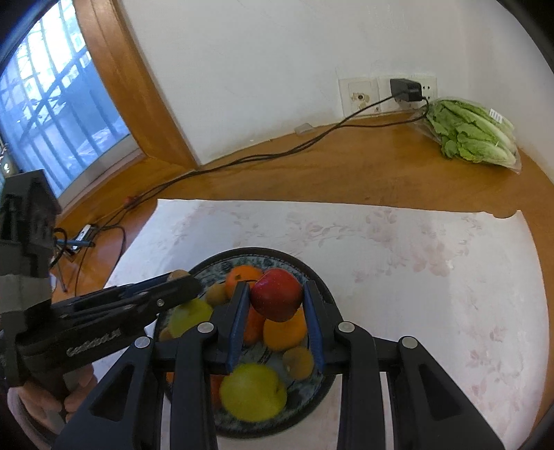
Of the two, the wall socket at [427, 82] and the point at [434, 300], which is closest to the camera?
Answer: The point at [434, 300]
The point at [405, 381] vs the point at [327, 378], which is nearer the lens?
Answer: The point at [405, 381]
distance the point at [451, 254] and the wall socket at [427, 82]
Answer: 43.6 cm
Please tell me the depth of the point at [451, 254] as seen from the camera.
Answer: 15.8 cm
